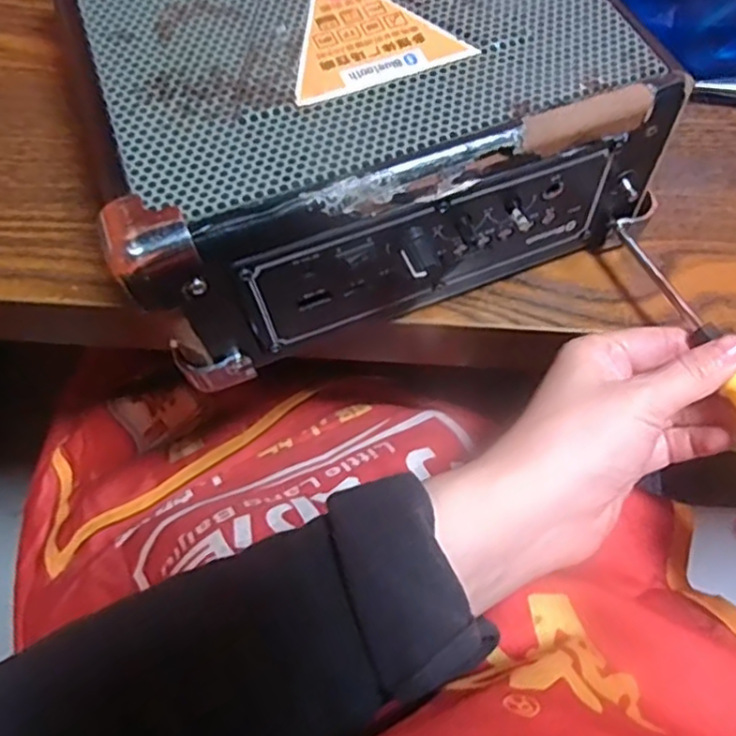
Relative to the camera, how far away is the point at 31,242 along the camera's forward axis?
330 mm

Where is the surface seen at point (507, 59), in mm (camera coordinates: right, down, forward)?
(52, -114, 240)

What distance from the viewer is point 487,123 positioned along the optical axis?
22.7 centimetres

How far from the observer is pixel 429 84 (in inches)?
9.34

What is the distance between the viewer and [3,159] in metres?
0.354

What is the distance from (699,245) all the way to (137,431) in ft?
1.180

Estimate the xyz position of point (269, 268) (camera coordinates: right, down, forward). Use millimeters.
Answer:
(-33, -34, 234)

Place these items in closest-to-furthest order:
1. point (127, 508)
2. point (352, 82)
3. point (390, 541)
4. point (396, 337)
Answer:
point (390, 541) < point (352, 82) < point (396, 337) < point (127, 508)

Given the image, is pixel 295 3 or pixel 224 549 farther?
pixel 224 549

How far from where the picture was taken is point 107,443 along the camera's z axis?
47.9 centimetres

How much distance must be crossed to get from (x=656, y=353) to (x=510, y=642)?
0.417ft

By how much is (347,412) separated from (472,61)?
0.222 m

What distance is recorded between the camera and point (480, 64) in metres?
0.240

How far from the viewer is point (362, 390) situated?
428 millimetres

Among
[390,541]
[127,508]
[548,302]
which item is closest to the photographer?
[390,541]

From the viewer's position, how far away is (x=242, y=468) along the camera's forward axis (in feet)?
1.268

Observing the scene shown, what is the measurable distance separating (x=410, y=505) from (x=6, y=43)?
13.92 inches

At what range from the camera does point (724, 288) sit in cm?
30.2

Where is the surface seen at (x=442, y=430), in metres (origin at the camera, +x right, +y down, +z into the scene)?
(0.041, 0.033, 0.367)

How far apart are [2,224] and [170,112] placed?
0.144 meters

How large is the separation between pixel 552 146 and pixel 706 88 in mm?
181

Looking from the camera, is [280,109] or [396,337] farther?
[396,337]

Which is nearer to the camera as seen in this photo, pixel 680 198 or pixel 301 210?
pixel 301 210
